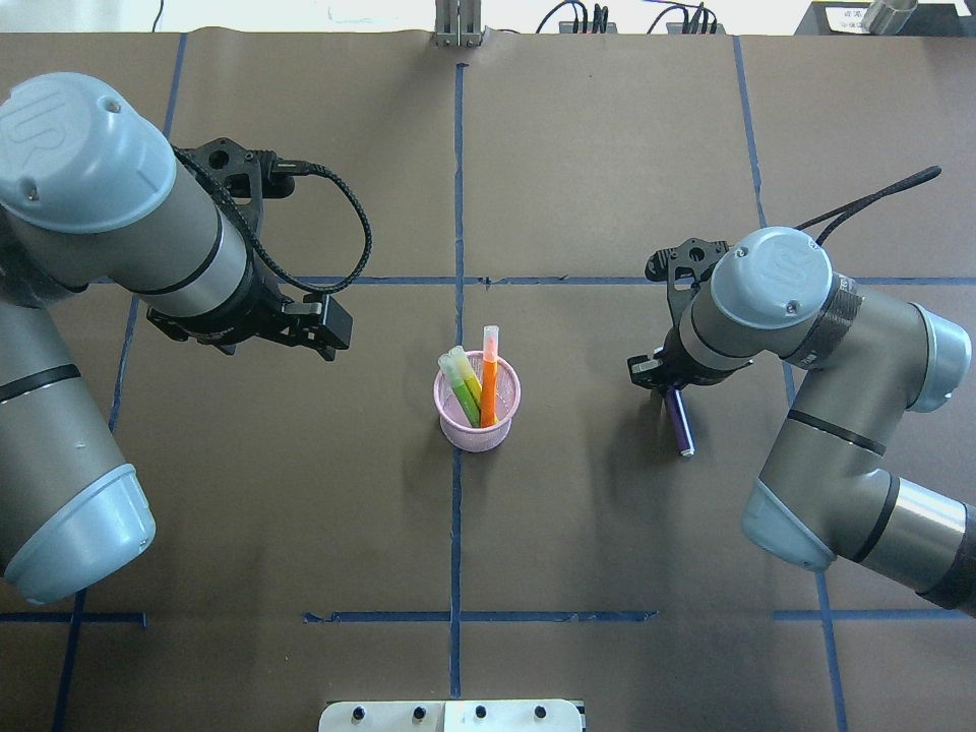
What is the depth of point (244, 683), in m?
0.733
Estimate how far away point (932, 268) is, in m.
0.908
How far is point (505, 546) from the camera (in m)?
0.784
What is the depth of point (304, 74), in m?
1.016
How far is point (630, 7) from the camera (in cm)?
120.2
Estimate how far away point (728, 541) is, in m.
0.788
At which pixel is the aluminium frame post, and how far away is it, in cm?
(458, 22), 99.2 cm
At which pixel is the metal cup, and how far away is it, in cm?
(883, 17), 107.5 cm
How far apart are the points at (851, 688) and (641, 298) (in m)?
0.483
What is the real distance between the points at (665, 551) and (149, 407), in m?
0.612
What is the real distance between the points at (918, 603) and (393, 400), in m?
0.617
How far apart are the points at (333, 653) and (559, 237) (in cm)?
56.3
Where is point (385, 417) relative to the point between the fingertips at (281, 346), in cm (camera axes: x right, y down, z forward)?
6.8, 7.8, 19.9
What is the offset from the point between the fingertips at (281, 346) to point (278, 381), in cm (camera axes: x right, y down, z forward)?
-6.3, 3.7, 21.7
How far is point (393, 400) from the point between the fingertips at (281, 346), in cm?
23.0
